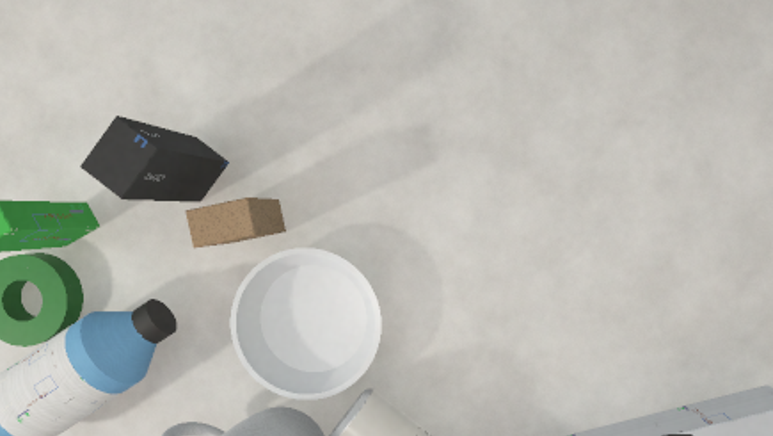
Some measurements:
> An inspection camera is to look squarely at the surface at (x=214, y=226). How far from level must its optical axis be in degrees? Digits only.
90
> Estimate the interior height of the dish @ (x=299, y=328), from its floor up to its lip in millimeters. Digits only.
22
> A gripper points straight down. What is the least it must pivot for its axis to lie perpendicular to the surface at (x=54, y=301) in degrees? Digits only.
0
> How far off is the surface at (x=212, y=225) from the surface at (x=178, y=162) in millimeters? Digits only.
46
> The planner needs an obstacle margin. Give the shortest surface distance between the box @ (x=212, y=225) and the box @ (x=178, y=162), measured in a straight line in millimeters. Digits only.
20
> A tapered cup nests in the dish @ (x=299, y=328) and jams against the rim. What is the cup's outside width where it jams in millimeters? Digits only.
104
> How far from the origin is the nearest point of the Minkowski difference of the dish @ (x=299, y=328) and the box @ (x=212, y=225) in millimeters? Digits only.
14
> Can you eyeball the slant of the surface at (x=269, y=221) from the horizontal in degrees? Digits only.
90
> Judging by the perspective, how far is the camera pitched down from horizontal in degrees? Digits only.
82
